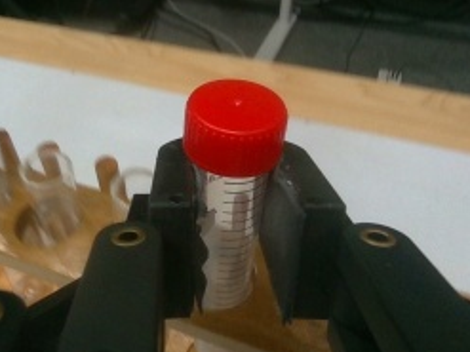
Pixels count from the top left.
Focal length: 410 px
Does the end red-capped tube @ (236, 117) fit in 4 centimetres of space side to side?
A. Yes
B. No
A
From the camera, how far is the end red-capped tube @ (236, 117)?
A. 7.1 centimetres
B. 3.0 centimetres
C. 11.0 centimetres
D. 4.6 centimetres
A
